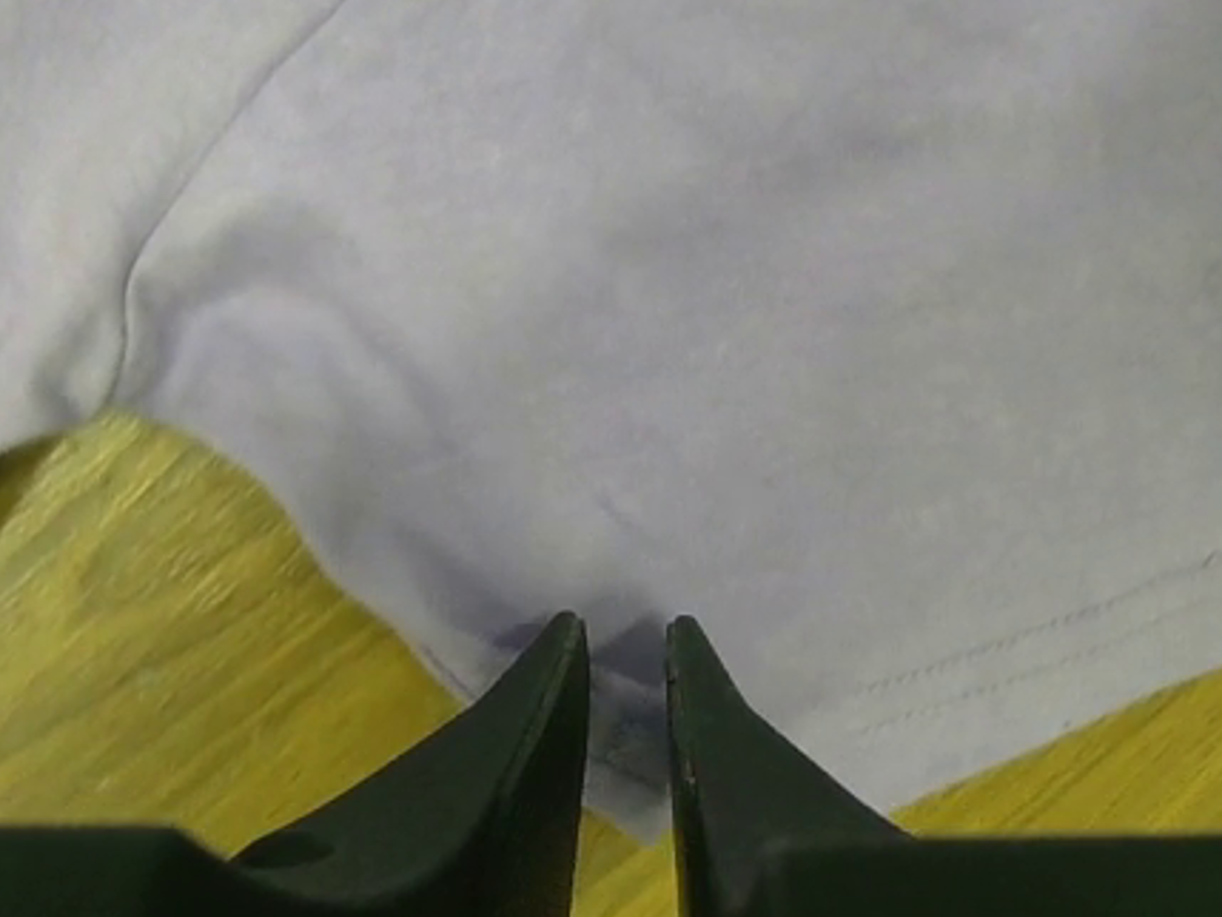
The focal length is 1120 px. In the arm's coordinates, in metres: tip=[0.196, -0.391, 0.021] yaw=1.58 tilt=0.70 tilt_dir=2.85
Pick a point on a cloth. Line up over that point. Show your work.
Cloth: at (790, 223)
Spot straight below the gripper: (614, 631)
Offset right in the picture ~ 0.024 m
Offset up in the picture ~ 0.054 m
Picture right, in the arm's axes = (cos(yaw), sin(yaw)) = (cos(1.58), sin(1.58)) = (-0.009, 1.000)
Picture up, in the arm's axes = (-sin(yaw), cos(yaw)) = (-1.000, -0.009)
Move = offset right * picture right + offset up * picture up = 0.024 * (-0.009, 1.000) + 0.054 * (-1.000, -0.009) = (-0.054, 0.024) m
Target = tip + move = (0.196, -0.391) + (-0.054, 0.024) = (0.142, -0.367) m
Distance to move = sqrt((-0.054)**2 + 0.024**2) = 0.059 m
Lined up before moving (within 0.02 m)? 0.059 >= 0.02, so no
